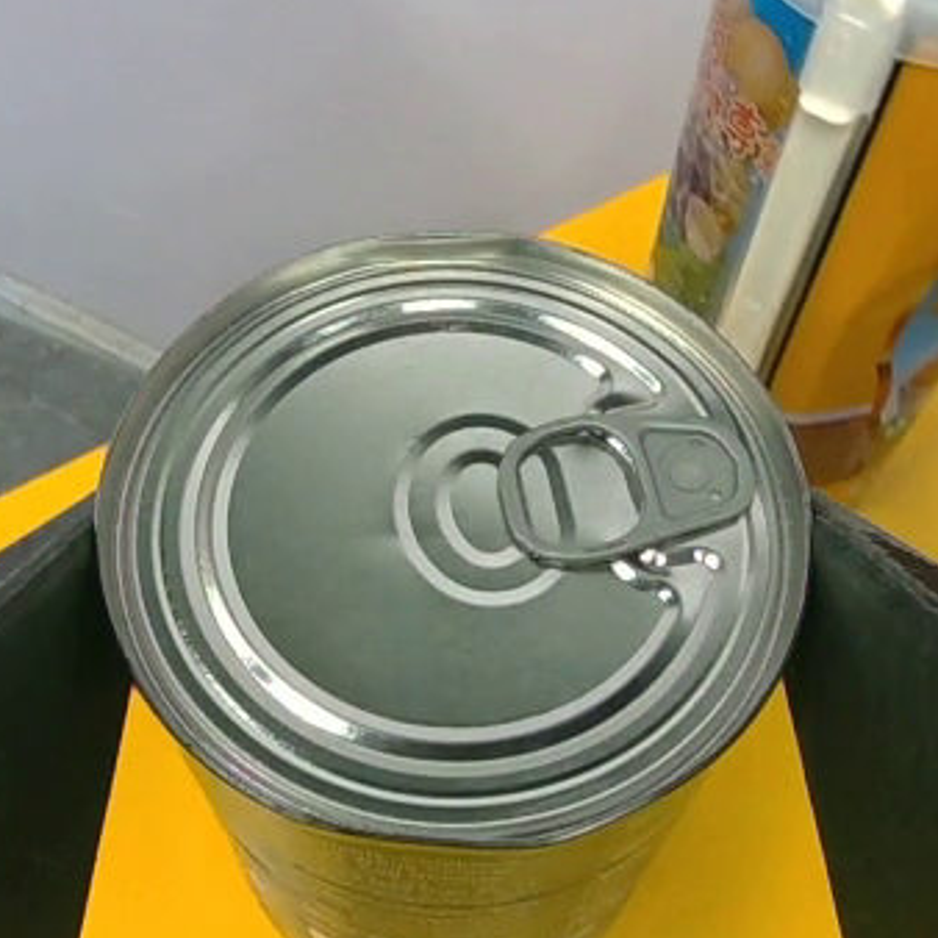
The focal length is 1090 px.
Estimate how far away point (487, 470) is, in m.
0.122
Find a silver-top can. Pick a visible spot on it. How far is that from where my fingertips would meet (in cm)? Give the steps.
Where the fingertips would meet: pixel (458, 517), depth ≈ 14.9 cm
Silver-top can: pixel (456, 514), depth ≈ 11.9 cm
Forward = object depth - fingertip depth = 11.9 - 14.9 = -3.0 cm
Right of the fingertips ≈ 0.0 cm
Down from the fingertips ≈ -0.4 cm
Straight-line distance = √(forward² + right² + down²) = √((-3.0)² + 0.0² + (-0.4)²) = 3.0 cm
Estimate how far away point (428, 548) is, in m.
0.116
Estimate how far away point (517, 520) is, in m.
0.117
